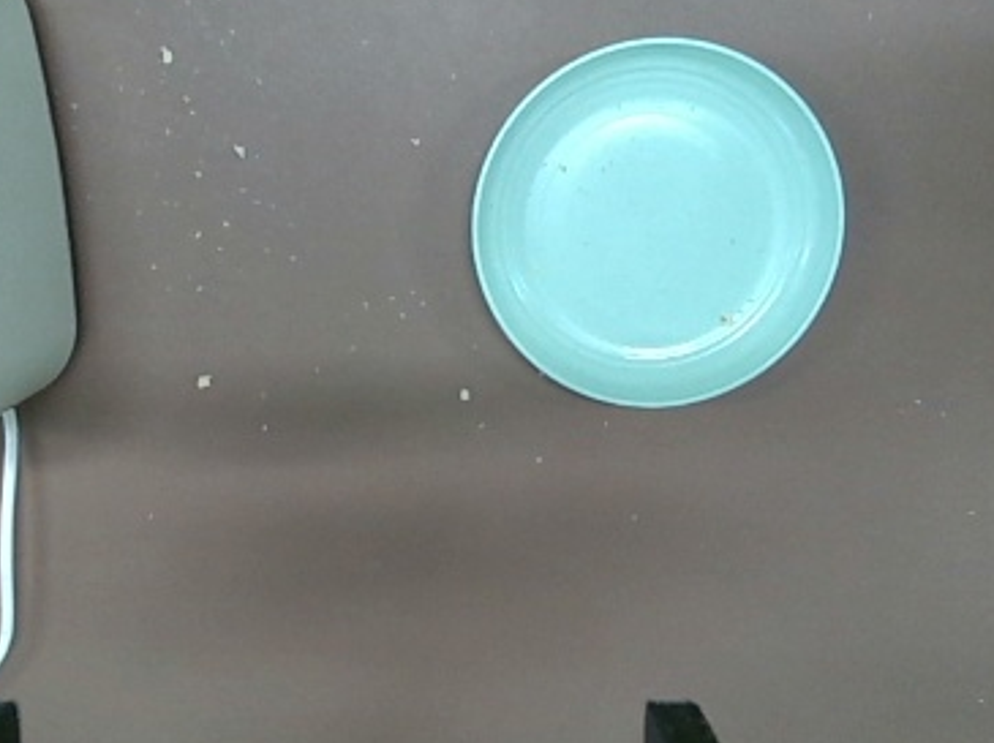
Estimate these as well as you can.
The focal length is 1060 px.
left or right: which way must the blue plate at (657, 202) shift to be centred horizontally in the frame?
left
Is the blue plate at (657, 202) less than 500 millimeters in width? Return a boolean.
true
